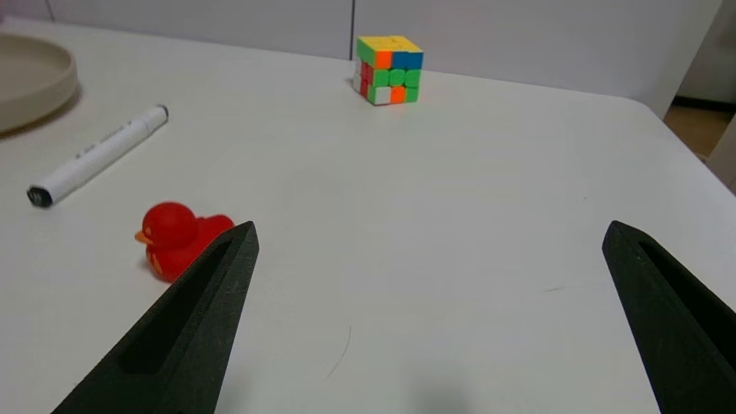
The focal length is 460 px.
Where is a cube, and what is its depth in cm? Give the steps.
Position in the image: (390, 57)
Edge pixels: (384, 104), (390, 35)
Apparent size = √((390 − 384)² + (104 − 35)²) = 69 px
True size ≈ 7.4 cm
Distance from the camera = focal length × true size ÷ apparent size = 460 × 7.4 ÷ 69 = 49.3 cm
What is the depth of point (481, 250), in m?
0.317
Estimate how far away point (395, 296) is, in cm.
27.2
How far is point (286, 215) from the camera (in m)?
0.322
